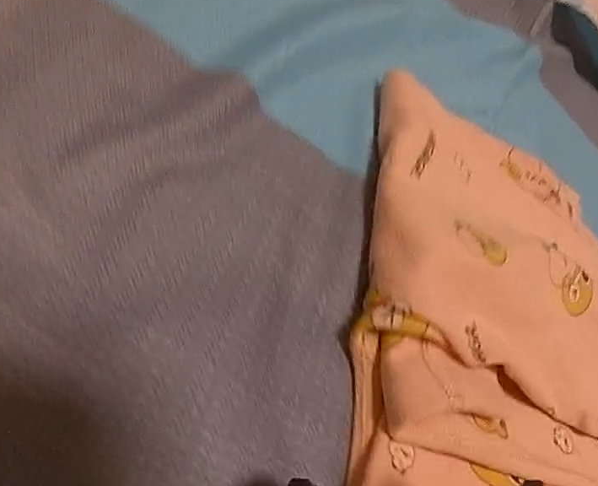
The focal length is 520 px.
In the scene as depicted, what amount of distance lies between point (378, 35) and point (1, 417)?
0.252 metres

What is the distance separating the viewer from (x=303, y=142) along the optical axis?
0.676 feet

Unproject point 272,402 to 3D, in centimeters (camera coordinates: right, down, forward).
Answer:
(-0.8, 4.6, 14.7)

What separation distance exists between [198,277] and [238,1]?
5.82 inches

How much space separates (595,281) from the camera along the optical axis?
0.271 metres

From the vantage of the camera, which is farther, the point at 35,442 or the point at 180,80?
the point at 180,80

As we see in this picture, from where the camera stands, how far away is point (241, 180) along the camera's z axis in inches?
7.13

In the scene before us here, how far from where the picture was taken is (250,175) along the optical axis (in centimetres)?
18.4

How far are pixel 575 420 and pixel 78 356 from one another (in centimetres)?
21.0

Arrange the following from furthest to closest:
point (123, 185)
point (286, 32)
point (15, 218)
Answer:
point (286, 32) > point (123, 185) > point (15, 218)

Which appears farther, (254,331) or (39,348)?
(254,331)

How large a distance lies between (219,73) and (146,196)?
0.068m

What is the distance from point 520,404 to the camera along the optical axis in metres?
0.193

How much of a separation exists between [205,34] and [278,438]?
16.4cm

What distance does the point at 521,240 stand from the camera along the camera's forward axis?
0.236 metres

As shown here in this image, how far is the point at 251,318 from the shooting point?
0.516 feet

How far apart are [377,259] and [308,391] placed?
54 millimetres

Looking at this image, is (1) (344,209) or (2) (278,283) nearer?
(2) (278,283)

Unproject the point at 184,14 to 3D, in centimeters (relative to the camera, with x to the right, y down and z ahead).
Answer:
(-5.4, -10.1, 20.9)

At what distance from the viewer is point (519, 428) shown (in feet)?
0.611

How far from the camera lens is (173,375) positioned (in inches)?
5.37

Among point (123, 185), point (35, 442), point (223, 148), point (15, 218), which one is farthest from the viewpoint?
point (223, 148)

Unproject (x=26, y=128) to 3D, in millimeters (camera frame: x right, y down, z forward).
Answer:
(-89, -41, 149)
